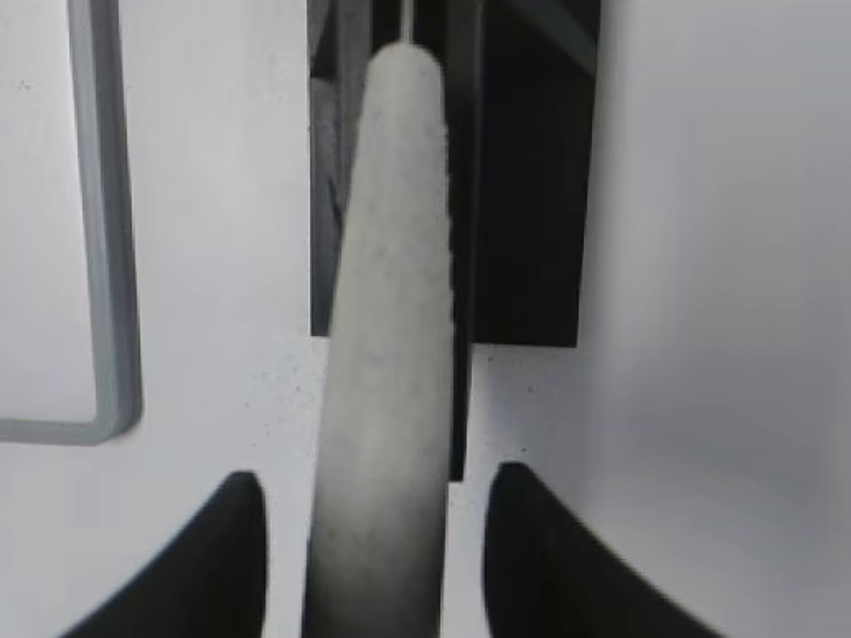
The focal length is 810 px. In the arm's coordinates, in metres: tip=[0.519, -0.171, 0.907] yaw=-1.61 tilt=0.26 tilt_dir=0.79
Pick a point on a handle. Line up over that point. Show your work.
Handle: pixel (383, 332)
Spot straight below the gripper: (378, 535)
Offset right in the image ≈ 0.003 m
Offset up in the image ≈ 0.034 m
Image right, in the arm's axes = (cos(yaw), sin(yaw)) = (cos(-1.61), sin(-1.61)) = (-0.039, -0.999)
Image up, in the arm's axes = (-sin(yaw), cos(yaw)) = (0.999, -0.039)
Move = offset right × image right + offset up × image up = 0.003 × (-0.039, -0.999) + 0.034 × (0.999, -0.039) = (0.034, -0.004) m
New position = tip + move = (0.519, -0.171) + (0.034, -0.004) = (0.553, -0.175) m
Length of the move = √(0.034² + (-0.004)²) = 0.034 m
Already lined up (within 0.02 m)? 0.034 ≥ 0.02, so no
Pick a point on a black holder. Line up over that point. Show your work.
Black holder: pixel (533, 200)
Spot straight below the gripper: (378, 535)
Offset right in the image ≈ 0.022 m
Offset up in the image ≈ 0.044 m
Image right, in the arm's axes = (cos(yaw), sin(yaw)) = (cos(-1.61), sin(-1.61)) = (-0.039, -0.999)
Image up, in the arm's axes = (-sin(yaw), cos(yaw)) = (0.999, -0.039)
Move = offset right × image right + offset up × image up = 0.022 × (-0.039, -0.999) + 0.044 × (0.999, -0.039) = (0.043, -0.024) m
New position = tip + move = (0.519, -0.171) + (0.043, -0.024) = (0.562, -0.195) m
Length of the move = √(0.043² + (-0.024)²) = 0.049 m
Already lined up (within 0.02 m)? 0.049 ≥ 0.02, so no
